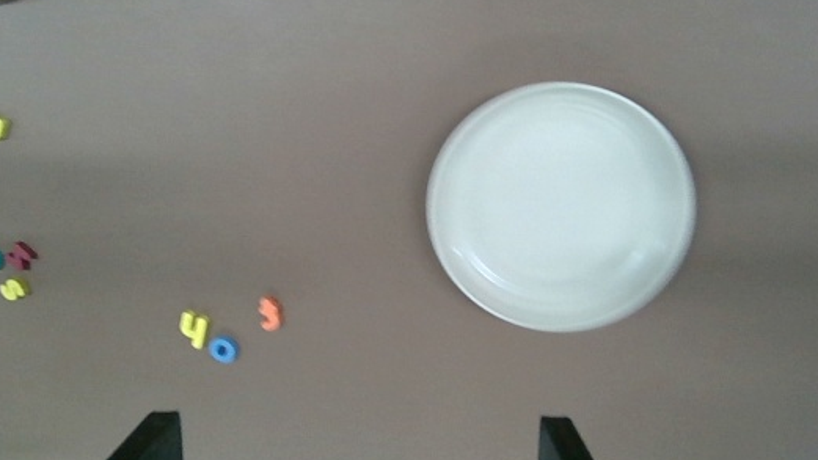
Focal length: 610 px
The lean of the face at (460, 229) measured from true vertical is 67°.
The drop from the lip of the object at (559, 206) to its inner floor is 16 mm.
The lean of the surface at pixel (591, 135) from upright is 78°.
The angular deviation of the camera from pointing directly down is 20°.
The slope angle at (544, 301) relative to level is 20°.
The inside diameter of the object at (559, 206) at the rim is 190 mm.
